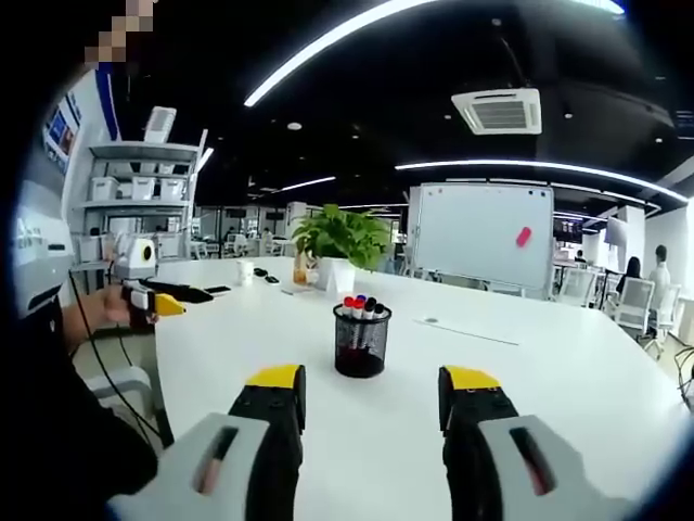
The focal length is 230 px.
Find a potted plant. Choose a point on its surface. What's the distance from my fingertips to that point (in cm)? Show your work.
Where the fingertips would meet: pixel (381, 359), depth: about 12.8 cm
Potted plant: pixel (333, 236), depth: about 77.7 cm
Forward = object depth - fingertip depth = 77.7 - 12.8 = 64.9 cm
Right of the fingertips: about -11.3 cm
Down from the fingertips: about -16.0 cm
Straight-line distance = sqrt(forward^2 + right^2 + down^2) = sqrt(64.9^2 + (-11.3)^2 + (-16.0)^2) = 67.8 cm
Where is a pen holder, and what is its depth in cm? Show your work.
Pixel: (360, 339)
Edges: (335, 340), (385, 343)
Apparent size = sqrt((385 - 335)^2 + (343 - 340)^2) = 50 px
True size: about 7.4 cm
Depth = focal length * true size / apparent size = 230 * 7.4 / 50 = 34.0 cm
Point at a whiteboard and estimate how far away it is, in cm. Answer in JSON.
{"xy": [471, 225], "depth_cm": 128.0}
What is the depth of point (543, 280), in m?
0.986
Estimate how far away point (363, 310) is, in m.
0.301
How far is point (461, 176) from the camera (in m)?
4.345
